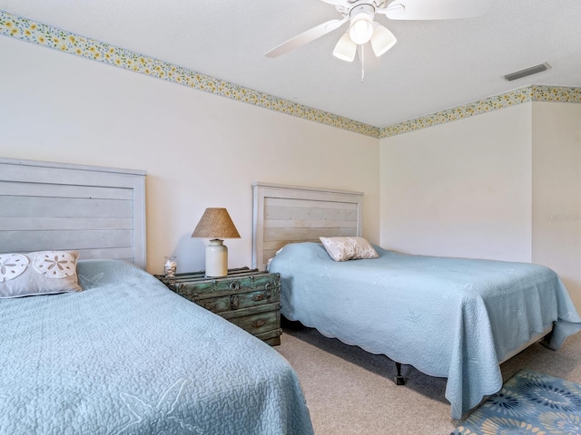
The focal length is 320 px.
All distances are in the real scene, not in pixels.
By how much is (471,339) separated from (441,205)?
2330mm

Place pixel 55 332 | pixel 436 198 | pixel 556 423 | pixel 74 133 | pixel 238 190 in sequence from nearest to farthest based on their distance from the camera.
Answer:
pixel 55 332 → pixel 556 423 → pixel 74 133 → pixel 238 190 → pixel 436 198

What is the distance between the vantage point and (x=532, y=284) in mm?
2109

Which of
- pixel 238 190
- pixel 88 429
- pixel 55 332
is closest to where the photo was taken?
pixel 88 429

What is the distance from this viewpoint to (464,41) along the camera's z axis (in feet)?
7.41

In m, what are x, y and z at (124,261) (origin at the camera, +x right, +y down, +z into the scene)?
(-1.13, 0.30, 2.17)

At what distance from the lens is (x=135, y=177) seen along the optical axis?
2.39 meters

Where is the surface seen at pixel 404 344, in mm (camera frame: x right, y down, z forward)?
(688, 770, 1930)

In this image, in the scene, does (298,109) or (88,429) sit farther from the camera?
(298,109)

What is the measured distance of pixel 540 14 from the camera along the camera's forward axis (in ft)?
6.50

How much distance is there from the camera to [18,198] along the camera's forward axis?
1.99m

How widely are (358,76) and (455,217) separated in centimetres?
193

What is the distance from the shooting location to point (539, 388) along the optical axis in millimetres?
1991

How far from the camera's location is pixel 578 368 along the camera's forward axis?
7.41 feet

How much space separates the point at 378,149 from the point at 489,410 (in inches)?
127

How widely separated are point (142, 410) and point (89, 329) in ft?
1.84

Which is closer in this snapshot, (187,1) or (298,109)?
(187,1)

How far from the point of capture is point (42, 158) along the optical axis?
210 cm

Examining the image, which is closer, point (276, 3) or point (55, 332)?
point (55, 332)

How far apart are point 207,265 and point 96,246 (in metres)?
0.77

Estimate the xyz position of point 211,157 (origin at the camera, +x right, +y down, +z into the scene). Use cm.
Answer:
(-71, -54, 285)

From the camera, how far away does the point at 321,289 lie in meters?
2.51

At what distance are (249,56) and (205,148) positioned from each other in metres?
0.84
